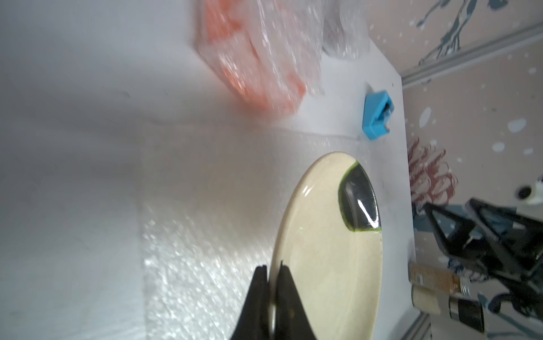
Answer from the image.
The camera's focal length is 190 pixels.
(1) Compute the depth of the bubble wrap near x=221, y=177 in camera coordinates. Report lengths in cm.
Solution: 19.1 cm
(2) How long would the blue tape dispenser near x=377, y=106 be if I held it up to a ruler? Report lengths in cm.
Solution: 10.6 cm
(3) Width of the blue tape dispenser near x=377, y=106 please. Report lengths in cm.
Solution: 5.8 cm
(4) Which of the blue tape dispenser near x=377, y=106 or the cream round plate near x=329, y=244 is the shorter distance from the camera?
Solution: the cream round plate
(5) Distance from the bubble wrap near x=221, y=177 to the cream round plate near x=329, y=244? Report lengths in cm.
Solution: 11.4 cm
